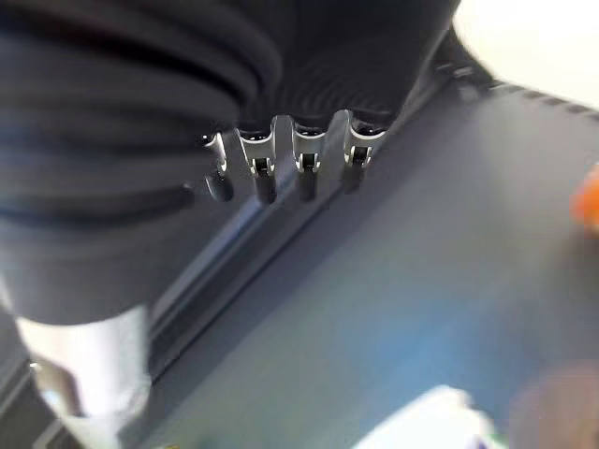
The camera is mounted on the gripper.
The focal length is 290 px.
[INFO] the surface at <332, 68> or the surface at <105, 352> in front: the surface at <332, 68>
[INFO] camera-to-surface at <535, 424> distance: 25.1 centimeters
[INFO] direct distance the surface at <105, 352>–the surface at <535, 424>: 33.8 centimeters
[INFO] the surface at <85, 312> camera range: 7.9 centimeters
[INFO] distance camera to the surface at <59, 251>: 6.1 centimeters
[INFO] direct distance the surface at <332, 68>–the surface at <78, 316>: 9.0 centimeters
